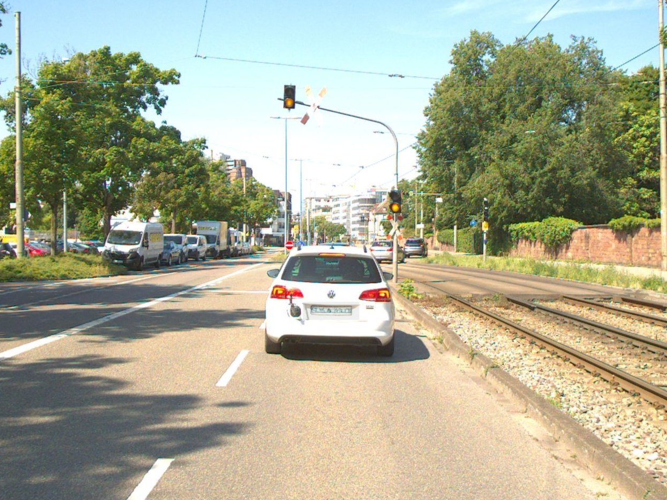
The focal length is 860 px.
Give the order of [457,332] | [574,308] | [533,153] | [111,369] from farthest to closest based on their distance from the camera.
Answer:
[533,153] > [574,308] > [457,332] > [111,369]

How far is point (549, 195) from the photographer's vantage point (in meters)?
66.9

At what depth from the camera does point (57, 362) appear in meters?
10.5

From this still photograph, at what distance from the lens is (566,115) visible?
7052 cm

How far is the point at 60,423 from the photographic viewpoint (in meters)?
7.06

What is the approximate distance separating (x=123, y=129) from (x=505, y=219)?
1261 inches

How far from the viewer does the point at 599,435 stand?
6434mm

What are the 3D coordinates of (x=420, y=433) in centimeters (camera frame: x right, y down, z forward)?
(70, 141, 689)

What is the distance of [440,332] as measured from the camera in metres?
14.6

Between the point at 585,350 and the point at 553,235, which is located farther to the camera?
the point at 553,235

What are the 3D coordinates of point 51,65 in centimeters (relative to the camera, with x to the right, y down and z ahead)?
(-1330, -831, 4058)

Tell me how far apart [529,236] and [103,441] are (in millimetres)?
57179

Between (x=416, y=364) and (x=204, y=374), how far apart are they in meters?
2.78

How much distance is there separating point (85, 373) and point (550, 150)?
60.2 m

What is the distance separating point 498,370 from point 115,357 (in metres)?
4.89

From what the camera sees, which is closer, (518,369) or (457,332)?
(518,369)

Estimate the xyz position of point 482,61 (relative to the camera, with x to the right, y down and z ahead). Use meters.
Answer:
(13.33, -16.09, 76.58)

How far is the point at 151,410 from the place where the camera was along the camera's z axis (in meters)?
7.61

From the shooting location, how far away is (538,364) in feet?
35.3

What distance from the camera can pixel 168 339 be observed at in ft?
42.5

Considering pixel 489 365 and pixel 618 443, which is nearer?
pixel 618 443

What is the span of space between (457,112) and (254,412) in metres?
64.0

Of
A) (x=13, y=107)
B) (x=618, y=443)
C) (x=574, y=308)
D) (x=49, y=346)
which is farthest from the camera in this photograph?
(x=13, y=107)
